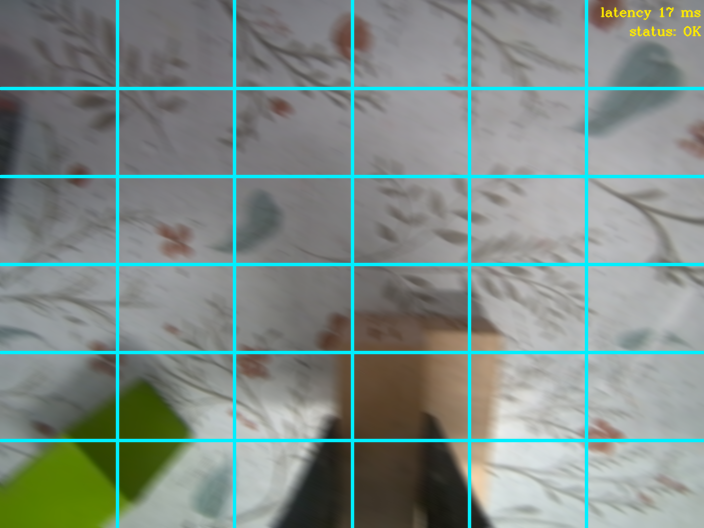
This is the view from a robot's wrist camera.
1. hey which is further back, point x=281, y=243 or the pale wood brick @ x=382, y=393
Point x=281, y=243.
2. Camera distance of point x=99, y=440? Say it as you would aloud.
Ten centimetres.
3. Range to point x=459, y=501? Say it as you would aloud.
Six centimetres.
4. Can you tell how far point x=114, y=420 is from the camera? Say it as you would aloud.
Eleven centimetres.
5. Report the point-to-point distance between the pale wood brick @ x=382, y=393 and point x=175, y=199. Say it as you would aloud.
Nine centimetres.
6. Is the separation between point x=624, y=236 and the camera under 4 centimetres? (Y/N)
N.
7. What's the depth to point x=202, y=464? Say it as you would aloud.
Thirteen centimetres.
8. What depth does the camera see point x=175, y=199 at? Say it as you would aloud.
Eleven centimetres.
